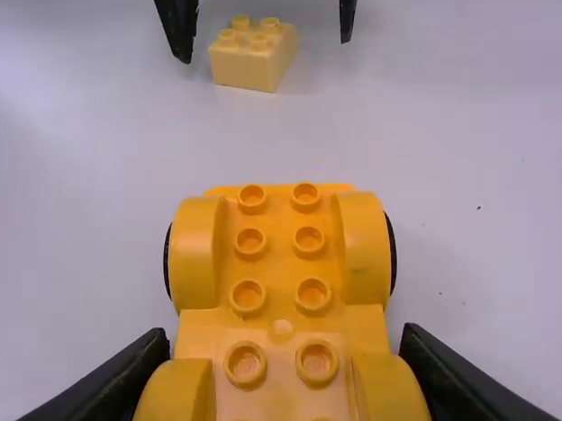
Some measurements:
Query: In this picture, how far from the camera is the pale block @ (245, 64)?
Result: 173 mm from the camera.
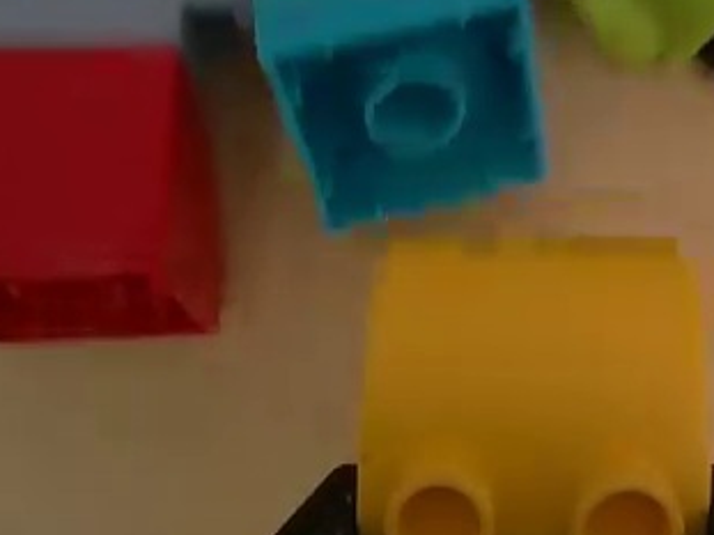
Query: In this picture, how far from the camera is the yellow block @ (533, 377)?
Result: 83 mm from the camera.
